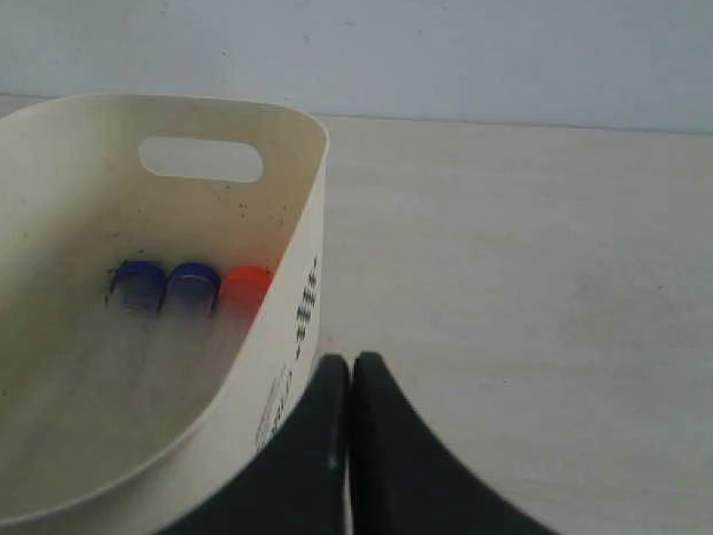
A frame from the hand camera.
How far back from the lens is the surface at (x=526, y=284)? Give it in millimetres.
It's 404 millimetres away.
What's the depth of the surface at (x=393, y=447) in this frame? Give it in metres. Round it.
It's roughly 0.08 metres from the lens.
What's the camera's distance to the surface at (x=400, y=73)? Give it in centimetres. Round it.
60 centimetres or so.
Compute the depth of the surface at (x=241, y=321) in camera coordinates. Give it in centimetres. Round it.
About 37 centimetres from the camera.
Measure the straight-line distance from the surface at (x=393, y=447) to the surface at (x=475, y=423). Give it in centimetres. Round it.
approx 25 centimetres
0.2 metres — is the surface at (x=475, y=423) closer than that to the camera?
No
